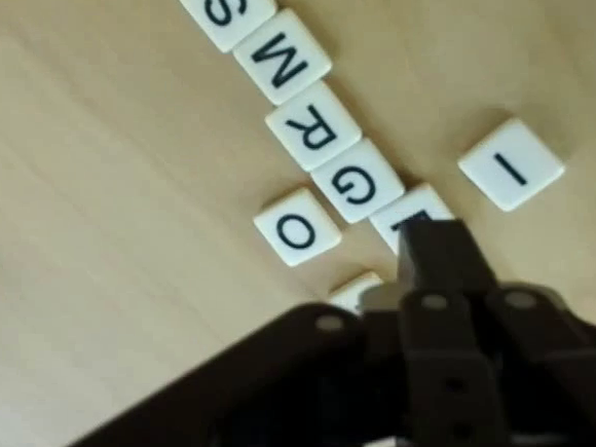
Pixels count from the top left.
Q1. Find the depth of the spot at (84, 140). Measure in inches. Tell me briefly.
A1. Around 8.6 inches.

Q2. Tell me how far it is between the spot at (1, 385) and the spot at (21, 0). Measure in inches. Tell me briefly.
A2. approx 6.0 inches

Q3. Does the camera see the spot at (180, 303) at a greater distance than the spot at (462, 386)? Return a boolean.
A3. true

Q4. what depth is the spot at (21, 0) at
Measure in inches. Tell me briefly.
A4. I'd estimate 7.8 inches.

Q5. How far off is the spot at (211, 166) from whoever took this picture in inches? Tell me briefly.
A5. I'd estimate 8.3 inches.

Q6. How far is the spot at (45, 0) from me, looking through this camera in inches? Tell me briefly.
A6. Estimated at 7.7 inches.

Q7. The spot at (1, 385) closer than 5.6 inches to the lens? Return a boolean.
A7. false

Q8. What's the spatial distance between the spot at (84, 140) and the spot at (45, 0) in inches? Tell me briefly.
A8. Roughly 1.6 inches in a straight line.

